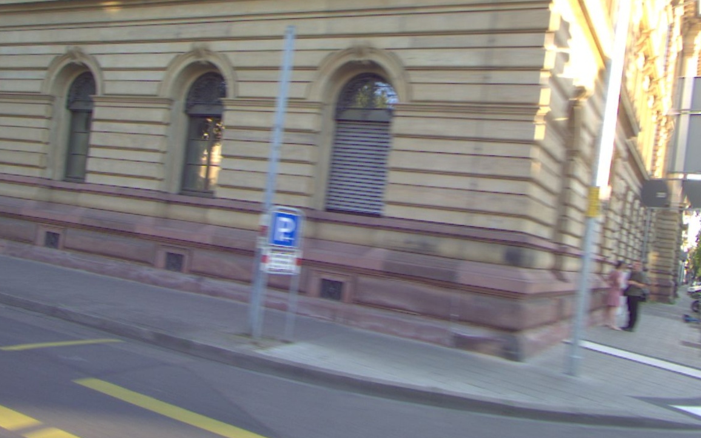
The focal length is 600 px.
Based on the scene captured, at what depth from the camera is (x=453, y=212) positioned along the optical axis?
9472mm

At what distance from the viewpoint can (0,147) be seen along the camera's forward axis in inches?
552

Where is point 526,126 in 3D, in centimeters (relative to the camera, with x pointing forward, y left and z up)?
(909, -263, 133)

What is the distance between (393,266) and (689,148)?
6.55 meters

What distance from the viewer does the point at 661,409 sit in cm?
735

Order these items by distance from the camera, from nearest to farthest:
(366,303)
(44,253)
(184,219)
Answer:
(366,303), (184,219), (44,253)

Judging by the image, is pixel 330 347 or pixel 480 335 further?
pixel 480 335

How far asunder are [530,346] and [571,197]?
4.01 m

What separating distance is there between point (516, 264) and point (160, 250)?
6794mm

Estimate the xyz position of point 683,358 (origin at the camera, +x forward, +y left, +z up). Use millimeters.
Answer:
(11936, -6621, -2677)

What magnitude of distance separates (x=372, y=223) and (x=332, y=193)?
1073 mm

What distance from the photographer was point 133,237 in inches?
474

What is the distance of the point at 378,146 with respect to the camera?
10584mm

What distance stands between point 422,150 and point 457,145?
0.57m

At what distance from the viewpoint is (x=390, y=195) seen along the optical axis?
9.88 meters

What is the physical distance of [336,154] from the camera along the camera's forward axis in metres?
10.9

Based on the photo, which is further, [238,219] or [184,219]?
[184,219]

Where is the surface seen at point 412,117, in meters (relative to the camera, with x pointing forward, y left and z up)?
(9.90, -1.00, 1.58)

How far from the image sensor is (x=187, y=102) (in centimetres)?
1228

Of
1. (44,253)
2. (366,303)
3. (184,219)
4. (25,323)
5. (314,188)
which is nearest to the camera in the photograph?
(25,323)

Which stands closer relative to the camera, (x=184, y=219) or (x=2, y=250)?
(x=184, y=219)

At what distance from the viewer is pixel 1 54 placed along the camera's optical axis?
46.6 feet

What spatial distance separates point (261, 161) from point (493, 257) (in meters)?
4.56
